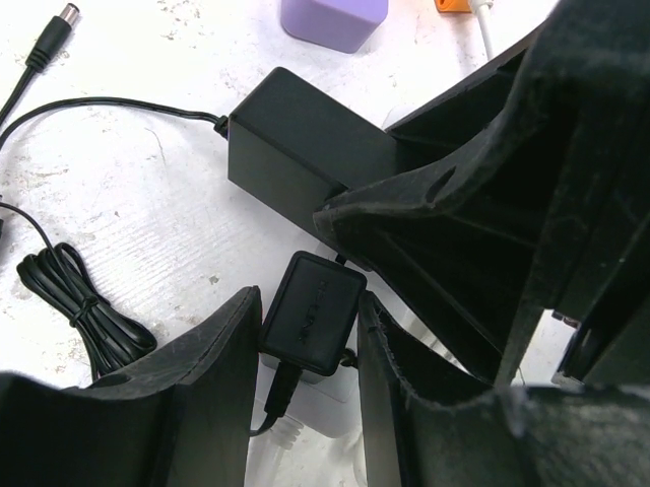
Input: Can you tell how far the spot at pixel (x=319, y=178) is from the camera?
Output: 14.5 centimeters from the camera.
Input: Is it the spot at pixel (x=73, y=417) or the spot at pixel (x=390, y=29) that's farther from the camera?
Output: That would be the spot at pixel (x=390, y=29).
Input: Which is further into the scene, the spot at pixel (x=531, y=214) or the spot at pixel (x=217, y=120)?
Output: Looks like the spot at pixel (x=217, y=120).
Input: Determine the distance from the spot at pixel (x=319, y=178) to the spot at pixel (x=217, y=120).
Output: 8.9 centimeters
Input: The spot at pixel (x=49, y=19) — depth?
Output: It's roughly 20.0 centimeters from the lens.
